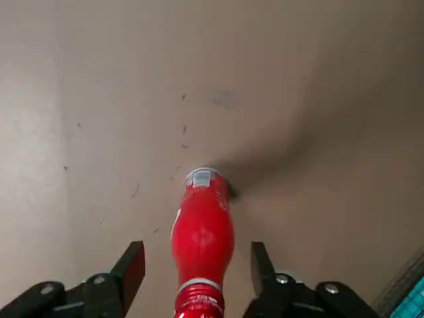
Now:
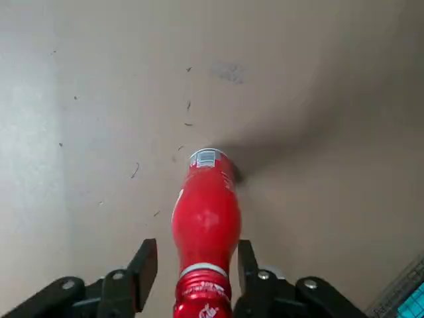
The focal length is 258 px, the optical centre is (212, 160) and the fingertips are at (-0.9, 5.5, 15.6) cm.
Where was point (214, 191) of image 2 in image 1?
[209, 210]
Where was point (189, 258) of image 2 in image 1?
[186, 273]
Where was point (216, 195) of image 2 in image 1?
[211, 214]
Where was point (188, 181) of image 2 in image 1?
[185, 201]
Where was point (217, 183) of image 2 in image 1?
[212, 202]
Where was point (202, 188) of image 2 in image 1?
[198, 208]
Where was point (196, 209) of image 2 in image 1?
[192, 228]
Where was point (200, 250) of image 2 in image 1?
[197, 267]
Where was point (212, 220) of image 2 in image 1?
[207, 239]
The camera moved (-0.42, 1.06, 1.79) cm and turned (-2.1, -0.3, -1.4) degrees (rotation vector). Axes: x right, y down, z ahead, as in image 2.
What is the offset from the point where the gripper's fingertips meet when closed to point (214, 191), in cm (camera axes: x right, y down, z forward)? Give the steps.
Same point in image 1: (209, 210)
Lens distortion: small, but the parallax is too slight for a reliable depth
Estimated depth ≈ 18.3 cm
Right of the camera = (x − centre x) × depth / focal length = (214 − 212) × 18.3 / 258 = 0.1 cm
Down from the camera = (y − centre y) × depth / focal length = (191 − 160) × 18.3 / 258 = 2.2 cm
From the fingertips = (right, down, depth) − fingertips = (0.1, 2.2, 18.3) − (-0.9, 5.5, 15.6) = (1.0, -3.3, 2.7) cm
Between the fingers? no
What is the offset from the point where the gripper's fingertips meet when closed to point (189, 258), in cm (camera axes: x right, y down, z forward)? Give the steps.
Same point in image 1: (186, 273)
Lens distortion: small
Corrected for the turn = (186, 273) rotated by (2.1, 0.3, 1.4) degrees = (185, 261)
Shift in x = 185 − 189 = -4 px, too small to triangulate
Estimated depth ≈ 14.1 cm
Right of the camera = (x − centre x) × depth / focal length = (189 − 212) × 14.1 / 258 = -1.3 cm
Down from the camera = (y − centre y) × depth / focal length = (258 − 160) × 14.1 / 258 = 5.4 cm
From the fingertips = (right, down, depth) − fingertips = (-1.3, 5.4, 14.1) − (-0.9, 5.5, 15.6) = (-0.4, -0.1, -1.5) cm
Between the fingers? yes
